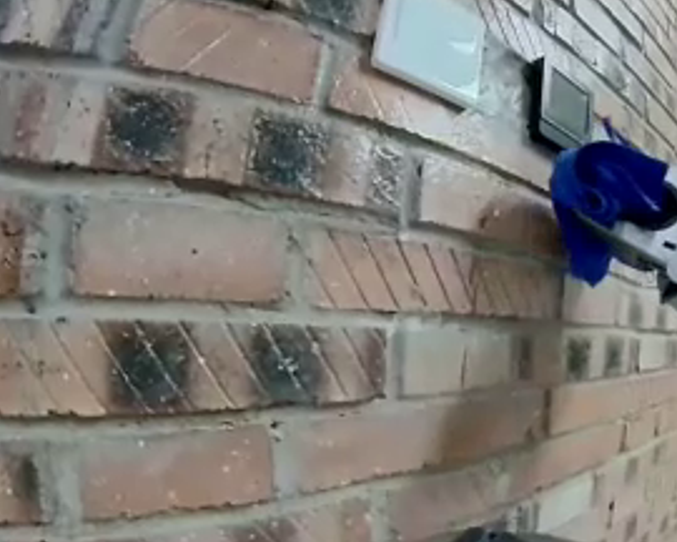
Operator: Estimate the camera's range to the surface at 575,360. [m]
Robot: About 0.332 m.
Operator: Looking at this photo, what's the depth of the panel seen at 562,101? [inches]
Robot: The panel seen at 562,101 sits about 12.6 in away.
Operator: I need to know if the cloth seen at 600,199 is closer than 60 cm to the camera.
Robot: yep
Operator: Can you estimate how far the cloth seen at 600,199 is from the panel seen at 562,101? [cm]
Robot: I'd say 13.8 cm.
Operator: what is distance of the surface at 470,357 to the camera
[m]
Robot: It's roughly 0.280 m from the lens.
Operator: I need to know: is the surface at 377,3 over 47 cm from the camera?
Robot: nope
